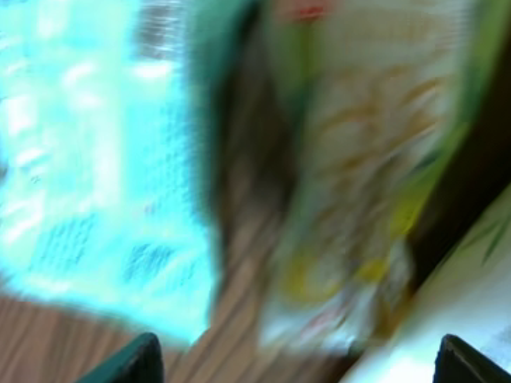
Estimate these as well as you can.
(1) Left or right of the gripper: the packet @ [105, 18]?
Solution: Left.
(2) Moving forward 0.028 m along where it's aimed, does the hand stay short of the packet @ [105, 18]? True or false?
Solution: True.
